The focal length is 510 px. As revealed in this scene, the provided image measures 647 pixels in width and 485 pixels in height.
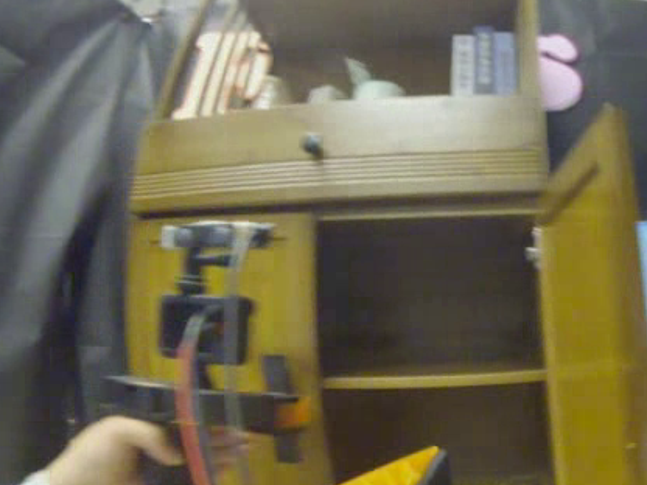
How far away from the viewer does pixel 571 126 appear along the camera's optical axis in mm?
944

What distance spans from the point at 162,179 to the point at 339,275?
36.4 cm

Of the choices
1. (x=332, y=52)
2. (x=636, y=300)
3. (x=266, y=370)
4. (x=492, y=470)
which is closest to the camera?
(x=636, y=300)

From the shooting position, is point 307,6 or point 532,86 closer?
point 532,86

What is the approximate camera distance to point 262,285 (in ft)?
1.842

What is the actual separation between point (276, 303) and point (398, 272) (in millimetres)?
339

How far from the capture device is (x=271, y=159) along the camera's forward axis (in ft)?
1.976

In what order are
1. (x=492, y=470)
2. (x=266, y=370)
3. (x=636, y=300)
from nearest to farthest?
(x=636, y=300) < (x=266, y=370) < (x=492, y=470)

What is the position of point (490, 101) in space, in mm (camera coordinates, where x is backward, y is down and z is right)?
(-568, -199, 195)

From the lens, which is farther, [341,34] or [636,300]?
[341,34]

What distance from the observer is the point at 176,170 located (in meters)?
0.630

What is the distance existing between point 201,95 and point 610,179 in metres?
0.671

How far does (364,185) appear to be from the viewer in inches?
22.41

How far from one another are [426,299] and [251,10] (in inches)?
28.94

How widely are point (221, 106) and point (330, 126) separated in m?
0.342

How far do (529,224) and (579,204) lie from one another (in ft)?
0.656

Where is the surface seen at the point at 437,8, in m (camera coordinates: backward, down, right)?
(-0.875, -0.521, 0.177)

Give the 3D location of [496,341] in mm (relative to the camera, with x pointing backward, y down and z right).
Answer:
(-772, 188, 280)

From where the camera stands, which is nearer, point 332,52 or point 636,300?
point 636,300

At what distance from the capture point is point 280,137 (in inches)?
23.92

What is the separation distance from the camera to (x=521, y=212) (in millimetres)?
541

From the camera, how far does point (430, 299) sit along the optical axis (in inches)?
32.09

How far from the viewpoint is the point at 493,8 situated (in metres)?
0.842
